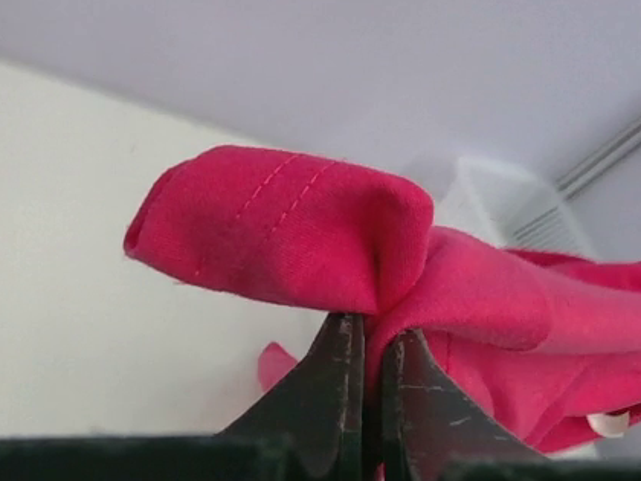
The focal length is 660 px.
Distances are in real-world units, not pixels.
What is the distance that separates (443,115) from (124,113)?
39.7 centimetres

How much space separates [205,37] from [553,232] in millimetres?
630

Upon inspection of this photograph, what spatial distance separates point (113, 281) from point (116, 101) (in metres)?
0.23

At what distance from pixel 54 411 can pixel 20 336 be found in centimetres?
6.4

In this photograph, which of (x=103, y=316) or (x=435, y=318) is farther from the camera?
(x=103, y=316)

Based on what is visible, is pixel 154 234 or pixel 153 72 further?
pixel 153 72

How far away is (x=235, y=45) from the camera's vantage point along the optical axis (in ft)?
2.32

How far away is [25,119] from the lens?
639 millimetres

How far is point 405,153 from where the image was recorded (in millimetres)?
912

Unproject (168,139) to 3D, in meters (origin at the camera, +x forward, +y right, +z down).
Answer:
(0.736, -0.164, -0.110)

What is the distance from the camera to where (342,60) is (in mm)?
750

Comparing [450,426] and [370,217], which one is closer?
[450,426]

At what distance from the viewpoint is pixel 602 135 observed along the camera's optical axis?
0.97m

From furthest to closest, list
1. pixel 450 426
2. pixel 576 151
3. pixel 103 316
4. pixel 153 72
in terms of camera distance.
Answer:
pixel 576 151 > pixel 153 72 > pixel 103 316 > pixel 450 426

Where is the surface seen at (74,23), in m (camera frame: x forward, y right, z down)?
(0.648, -0.235, -0.208)

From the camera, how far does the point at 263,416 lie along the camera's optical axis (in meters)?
0.09

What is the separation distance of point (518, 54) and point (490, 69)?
0.04 metres

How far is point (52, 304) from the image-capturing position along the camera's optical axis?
548 millimetres

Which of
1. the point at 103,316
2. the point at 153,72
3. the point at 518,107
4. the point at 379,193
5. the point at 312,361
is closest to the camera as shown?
the point at 312,361

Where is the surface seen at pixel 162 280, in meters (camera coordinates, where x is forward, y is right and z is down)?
(0.625, -0.145, 0.037)

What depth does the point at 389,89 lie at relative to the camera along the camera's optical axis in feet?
2.64

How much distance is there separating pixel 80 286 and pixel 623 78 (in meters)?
0.73

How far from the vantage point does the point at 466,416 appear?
85 mm
